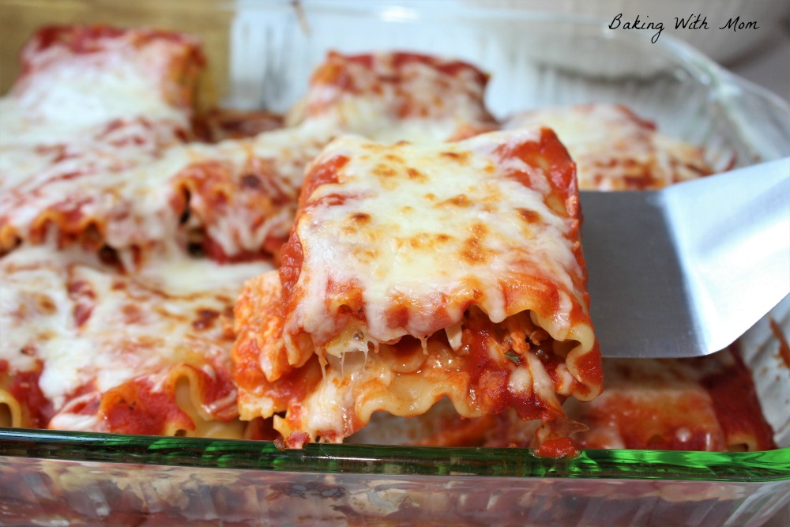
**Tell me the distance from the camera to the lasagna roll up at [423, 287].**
10.0 inches

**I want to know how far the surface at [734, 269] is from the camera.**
11.4 inches

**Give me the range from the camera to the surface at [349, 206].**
10.7 inches

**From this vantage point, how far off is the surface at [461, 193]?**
11.0 inches

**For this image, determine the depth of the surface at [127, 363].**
11.5 inches

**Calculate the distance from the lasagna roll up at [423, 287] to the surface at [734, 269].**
3.5 inches

